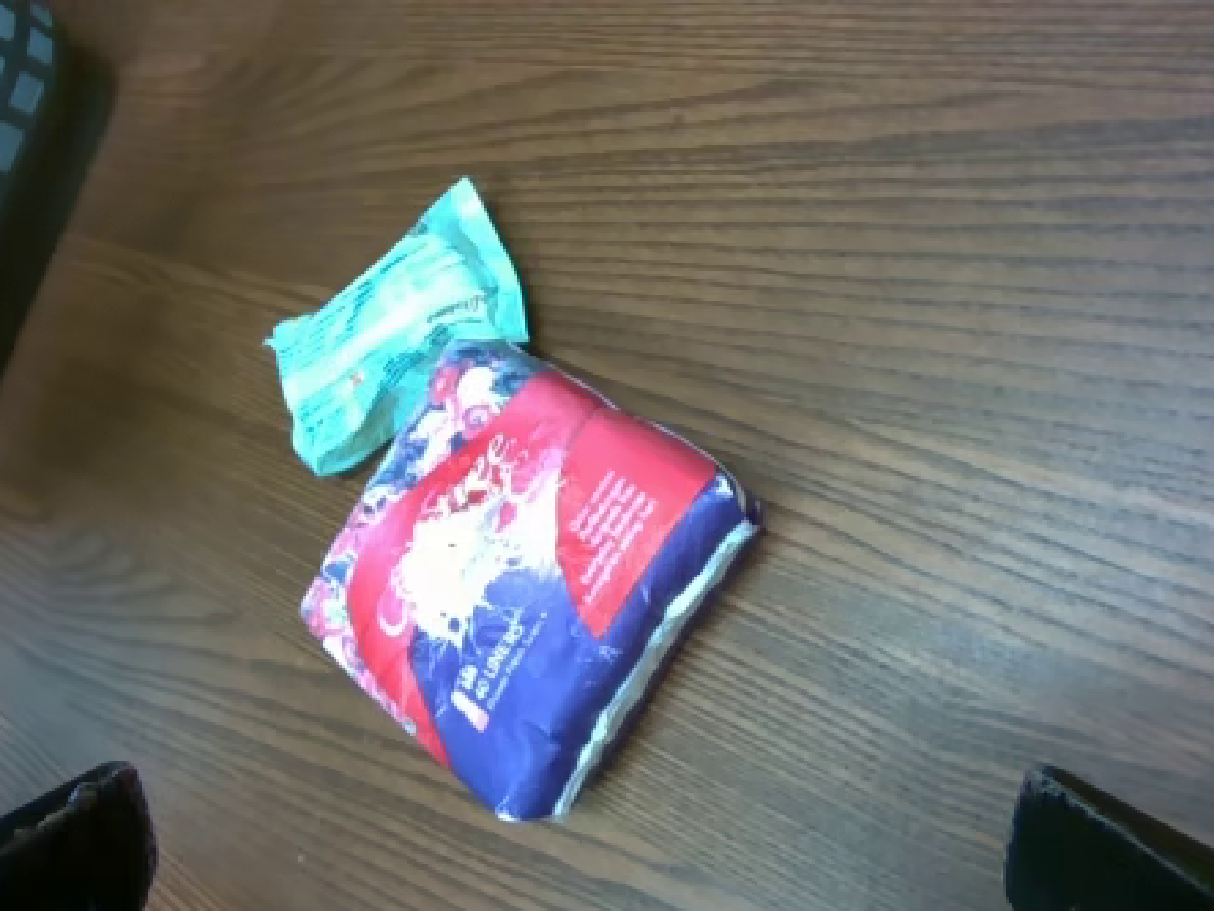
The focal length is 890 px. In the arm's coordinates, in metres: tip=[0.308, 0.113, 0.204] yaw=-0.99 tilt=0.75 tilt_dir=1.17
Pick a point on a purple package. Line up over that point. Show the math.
Purple package: at (548, 532)
Where the gripper would land: (886, 706)
Gap right in the picture ≈ -0.092 m
Gap up in the picture ≈ 0.055 m
Picture right, in the arm's axes = (cos(yaw), sin(yaw)) = (cos(-0.99), sin(-0.99)) = (0.549, -0.836)
Picture up, in the arm's axes = (-sin(yaw), cos(yaw)) = (0.836, 0.549)
Move = gap right × picture right + gap up × picture up = -0.092 × (0.549, -0.836) + 0.055 × (0.836, 0.549) = (-0.005, 0.107) m
Goal = tip + move = (0.308, 0.113) + (-0.005, 0.107) = (0.303, 0.220) m
Distance to move = √((-0.005)² + 0.107²) = 0.107 m
Lined up before moving (within 0.02 m)? 0.107 ≥ 0.02, so no
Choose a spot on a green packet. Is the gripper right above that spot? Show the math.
Green packet: at (438, 291)
Where the gripper would land: (886, 706)
Gap right in the picture ≈ -0.160 m
Gap up in the picture ≈ 0.160 m
Picture right, in the arm's axes = (cos(yaw), sin(yaw)) = (cos(-0.99), sin(-0.99)) = (0.549, -0.836)
Picture up, in the arm's axes = (-sin(yaw), cos(yaw)) = (0.836, 0.549)
Move = gap right × picture right + gap up × picture up = -0.160 × (0.549, -0.836) + 0.160 × (0.836, 0.549) = (0.046, 0.222) m
Goal = tip + move = (0.308, 0.113) + (0.046, 0.222) = (0.354, 0.335) m
Distance to move = √(0.046² + 0.222²) = 0.227 m
Lined up (within 0.02 m)? 0.227 ≥ 0.02, so no
